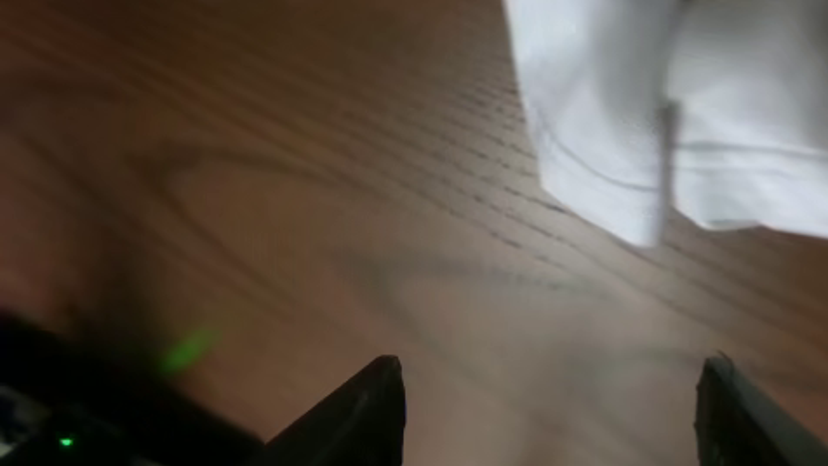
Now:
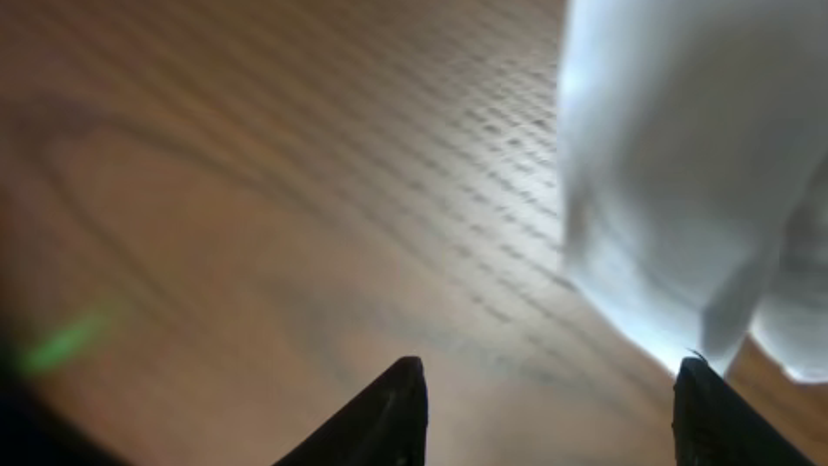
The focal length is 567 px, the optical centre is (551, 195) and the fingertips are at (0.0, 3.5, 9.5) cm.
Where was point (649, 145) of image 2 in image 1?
[566, 85]
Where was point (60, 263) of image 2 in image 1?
[184, 274]
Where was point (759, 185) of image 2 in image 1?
[630, 96]
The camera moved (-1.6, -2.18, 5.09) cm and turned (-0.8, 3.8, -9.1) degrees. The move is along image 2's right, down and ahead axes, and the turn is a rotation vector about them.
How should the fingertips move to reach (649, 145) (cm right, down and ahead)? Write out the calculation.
Same point in image 1: (566, 85)
Lens distortion: small
Corrected for the turn = (566, 85) rotated by (0.8, -3.8, 9.1) degrees = (546, 78)
Parallax in x = 546 - 649 = -103 px
Pixels from centre = 546 - 551 = -5 px
Depth = (focal length * move right - pixels from centre * move ahead) / parallax = (567 * (-1.6) - (-5) * 5.09) / (-103) = (-907.2 - (-25.45)) / (-103) = -881.75 / (-103) = 8.6 cm
Right of the camera = (x - centre x) * depth / focal length = (649 - 551) * 8.6 / 567 = 1.5 cm
Down from the camera = (y - centre y) * depth / focal length = (145 - 195) * 8.6 / 567 = -0.8 cm
From the fingertips = (right, down, depth) - fingertips = (1.5, -0.8, 8.6) - (0.0, 3.5, 9.5) = (1.5, -4.3, -0.9) cm
Between the fingers? no
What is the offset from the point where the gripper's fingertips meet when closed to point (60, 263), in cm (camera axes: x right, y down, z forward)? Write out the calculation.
Same point in image 1: (184, 274)
Lens distortion: small
Corrected for the turn = (184, 274) rotated by (0.8, -3.8, 9.1) degrees = (121, 205)
Parallax in x = 121 - 60 = 61 px
Pixels from centre = 121 - 551 = -430 px
Depth = (focal length * move right - pixels from centre * move ahead) / parallax = (567 * (-1.6) - (-430) * 5.09) / 61 = (-907.2 - (-2188.7)) / 61 = 1281.5 / 61 = 21.0 cm
Right of the camera: about -18.5 cm
Down from the camera: about 2.5 cm
From the fingertips = (right, down, depth) - fingertips = (-18.5, 2.5, 21.0) - (0.0, 3.5, 9.5) = (-18.5, -1.0, 11.5) cm
Between the fingers? no
